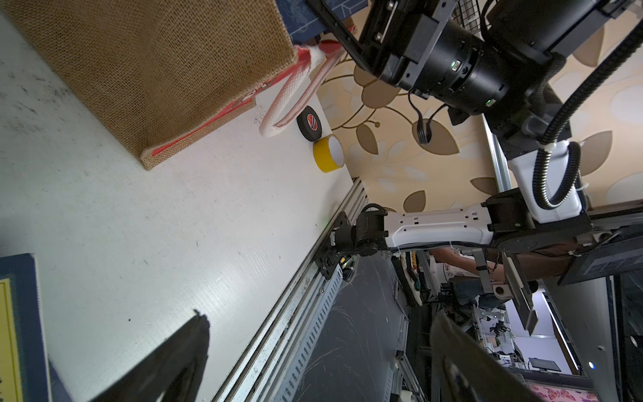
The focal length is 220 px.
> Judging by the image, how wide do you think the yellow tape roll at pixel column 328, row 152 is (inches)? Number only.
3.4
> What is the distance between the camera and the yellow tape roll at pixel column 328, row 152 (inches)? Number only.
22.8
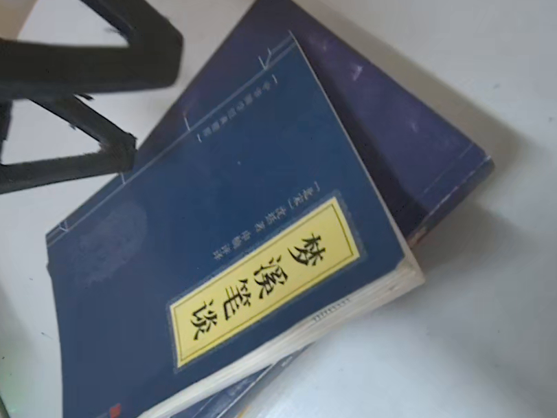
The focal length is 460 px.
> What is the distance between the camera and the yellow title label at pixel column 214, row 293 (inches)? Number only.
8.0
